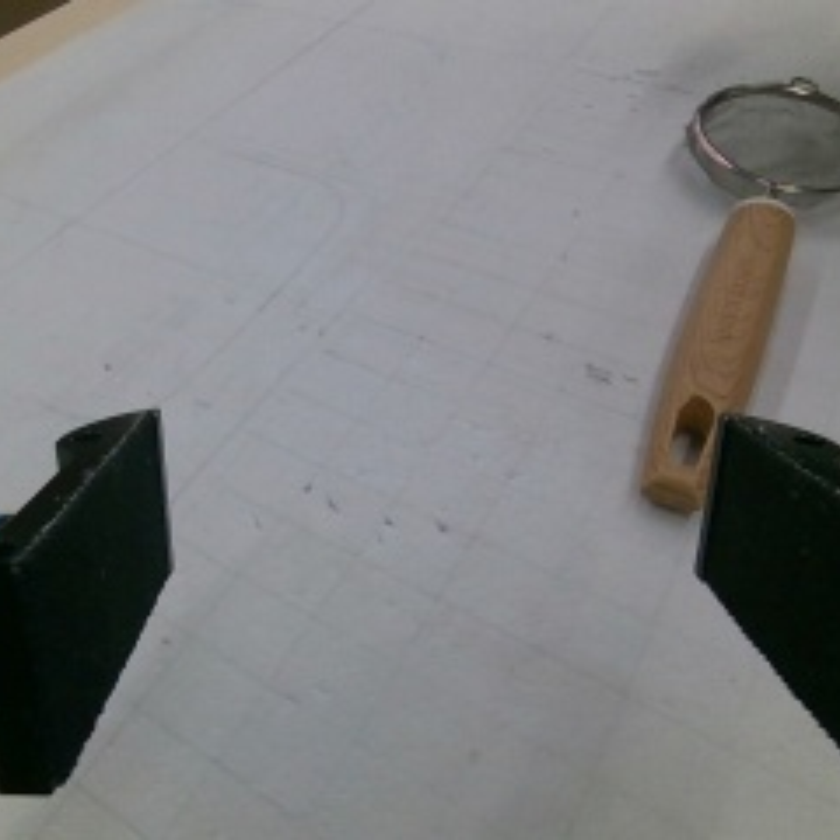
### What's the grasp width for the wooden handle near column 708, row 379 (mm)? No need to be exact.
The physical width of the wooden handle near column 708, row 379 comes out to 23 mm.

### Estimate how far from the lens the wooden handle near column 708, row 379 is. [mm] No need to be exact.
Looking through the camera, the wooden handle near column 708, row 379 is about 210 mm away.

